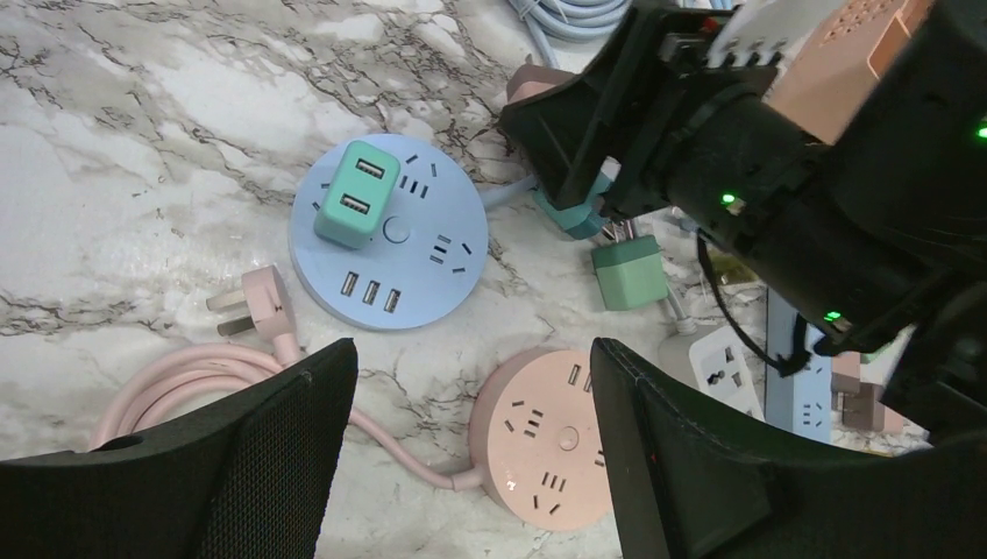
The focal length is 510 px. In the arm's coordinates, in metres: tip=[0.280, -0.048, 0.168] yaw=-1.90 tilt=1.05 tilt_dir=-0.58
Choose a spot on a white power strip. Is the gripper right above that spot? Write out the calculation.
White power strip: pixel (701, 358)
Going straight down, the gripper lands at: (373, 349)
Offset right in the image: about 0.220 m
Offset up in the image: about -0.008 m
Image right, in the arm's axes = (cos(yaw), sin(yaw)) = (cos(-1.90), sin(-1.90)) = (-0.323, -0.946)
Image up, in the arm's axes = (-sin(yaw), cos(yaw)) = (0.946, -0.323)
Move = offset right * image right + offset up * image up = 0.220 * (-0.323, -0.946) + (-0.008) * (0.946, -0.323) = (-0.079, -0.206) m
New position = tip + move = (0.280, -0.048) + (-0.079, -0.206) = (0.201, -0.254) m
Distance to move = sqrt((-0.079)^2 + (-0.206)^2) = 0.221 m
Lined up (within 0.02 m)? 0.221 >= 0.02, so no
